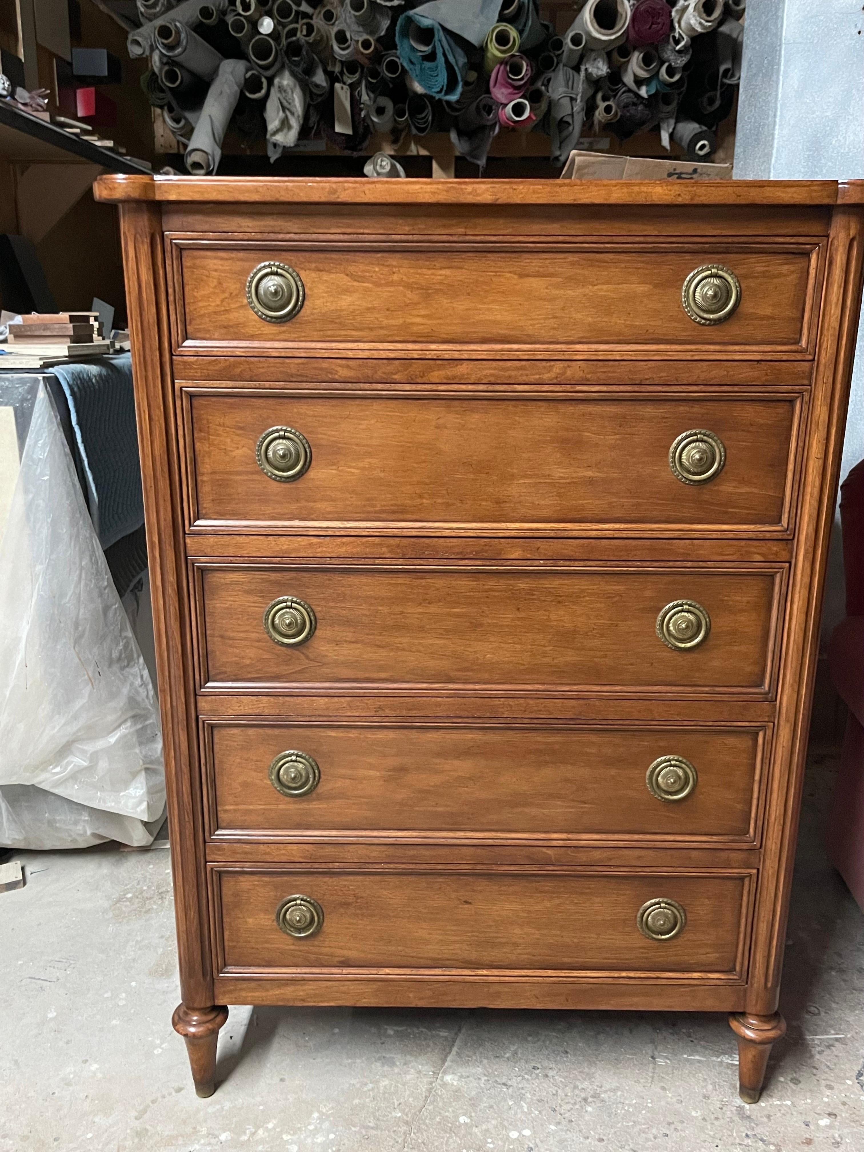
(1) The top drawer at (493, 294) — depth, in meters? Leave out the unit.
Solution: 1.60
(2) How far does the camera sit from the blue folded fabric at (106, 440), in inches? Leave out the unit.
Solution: 93
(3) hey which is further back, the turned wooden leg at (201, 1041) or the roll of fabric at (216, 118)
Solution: roll of fabric
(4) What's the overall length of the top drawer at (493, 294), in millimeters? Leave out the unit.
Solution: 840
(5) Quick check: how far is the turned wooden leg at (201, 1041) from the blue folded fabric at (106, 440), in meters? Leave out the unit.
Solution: 1.15
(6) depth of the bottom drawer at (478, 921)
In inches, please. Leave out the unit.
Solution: 71
